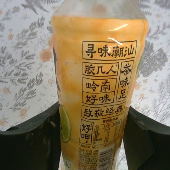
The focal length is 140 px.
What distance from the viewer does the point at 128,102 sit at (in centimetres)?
9.1

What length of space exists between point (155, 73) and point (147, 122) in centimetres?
29.2

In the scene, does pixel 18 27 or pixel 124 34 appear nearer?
pixel 124 34

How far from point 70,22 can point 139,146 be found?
7.9cm

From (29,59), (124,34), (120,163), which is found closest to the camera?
(124,34)

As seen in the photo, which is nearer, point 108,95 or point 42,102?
point 108,95

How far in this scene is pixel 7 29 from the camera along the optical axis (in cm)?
34.3

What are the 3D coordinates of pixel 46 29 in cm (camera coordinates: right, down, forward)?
(-9.6, -13.7, 34.6)

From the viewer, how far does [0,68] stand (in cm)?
32.8

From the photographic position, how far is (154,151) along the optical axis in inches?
2.46

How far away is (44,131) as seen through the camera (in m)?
0.080

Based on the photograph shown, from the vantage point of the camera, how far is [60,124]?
0.104 m

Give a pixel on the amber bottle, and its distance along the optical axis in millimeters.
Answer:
[99,71], 72 millimeters

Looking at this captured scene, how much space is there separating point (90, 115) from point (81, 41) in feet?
0.139

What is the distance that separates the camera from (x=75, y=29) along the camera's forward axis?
2.66 inches

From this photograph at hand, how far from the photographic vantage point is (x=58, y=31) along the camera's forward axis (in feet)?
0.243

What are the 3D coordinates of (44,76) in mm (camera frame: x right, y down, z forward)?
(-93, -19, 328)

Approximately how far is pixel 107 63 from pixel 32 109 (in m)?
0.286
